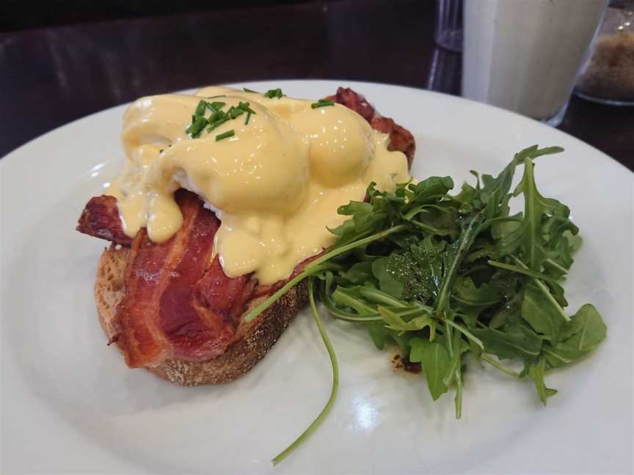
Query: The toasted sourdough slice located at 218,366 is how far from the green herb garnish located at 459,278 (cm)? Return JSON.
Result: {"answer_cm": 9.1}
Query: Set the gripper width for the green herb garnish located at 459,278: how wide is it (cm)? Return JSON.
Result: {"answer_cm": 10.2}
